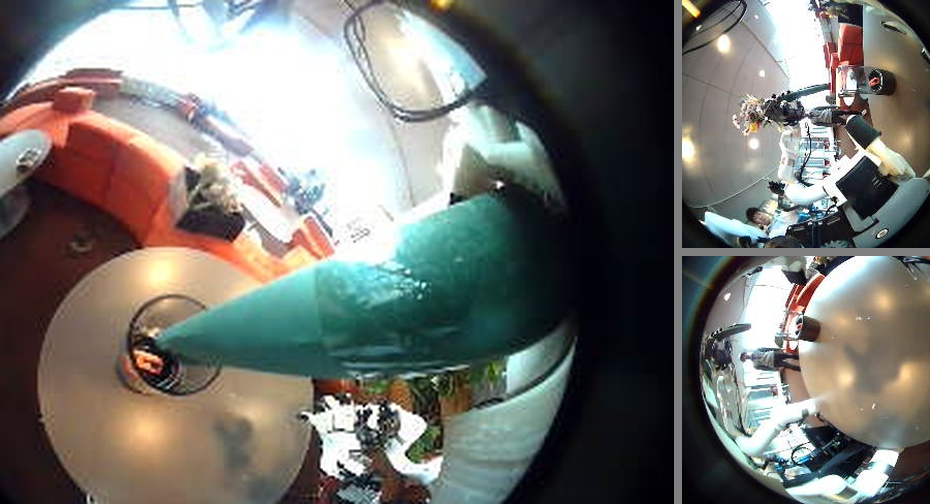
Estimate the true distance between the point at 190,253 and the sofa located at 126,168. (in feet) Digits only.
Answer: 3.2
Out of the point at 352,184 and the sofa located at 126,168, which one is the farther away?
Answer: point at 352,184
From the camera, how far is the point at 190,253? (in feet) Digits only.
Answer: 1.5
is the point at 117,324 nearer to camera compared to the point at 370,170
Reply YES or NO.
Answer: YES
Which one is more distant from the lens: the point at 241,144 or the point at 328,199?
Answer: point at 328,199
